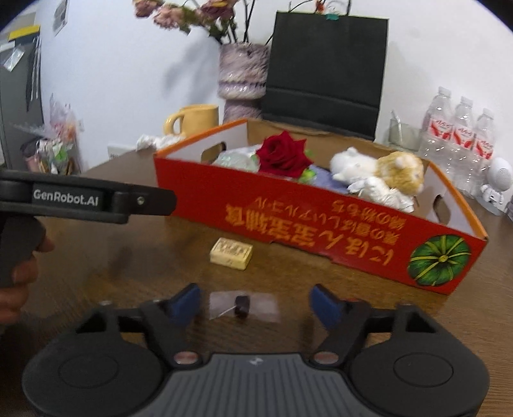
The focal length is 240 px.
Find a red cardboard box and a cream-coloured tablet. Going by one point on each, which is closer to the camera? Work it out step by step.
Red cardboard box: pixel (414, 249), depth ~ 16.2 cm
Cream-coloured tablet: pixel (232, 254), depth ~ 19.4 cm
Comparison: 16.2 < 19.4
Closer: red cardboard box
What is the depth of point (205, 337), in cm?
14.4
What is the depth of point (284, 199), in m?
0.19
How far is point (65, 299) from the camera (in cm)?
14.9
